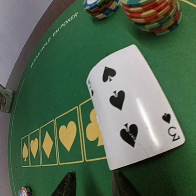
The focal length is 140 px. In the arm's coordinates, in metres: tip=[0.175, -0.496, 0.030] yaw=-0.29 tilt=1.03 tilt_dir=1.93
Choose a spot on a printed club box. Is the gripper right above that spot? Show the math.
Printed club box: pixel (93, 131)
Spot straight below the gripper: (105, 176)
Gap right in the picture ≈ -0.013 m
Gap up in the picture ≈ 0.038 m
Picture right, in the arm's axes = (cos(yaw), sin(yaw)) = (cos(-0.29), sin(-0.29)) = (0.958, -0.286)
Picture up, in the arm's axes = (-sin(yaw), cos(yaw)) = (0.286, 0.958)
Move = gap right · picture right + gap up · picture up = -0.013 · (0.958, -0.286) + 0.038 · (0.286, 0.958) = (-0.002, 0.040) m
Target = tip + move = (0.175, -0.496) + (-0.002, 0.040) = (0.173, -0.456) m
Length of the move = √((-0.002)² + 0.040²) = 0.040 m
Lined up (within 0.02 m)? 0.040 ≥ 0.02, so no
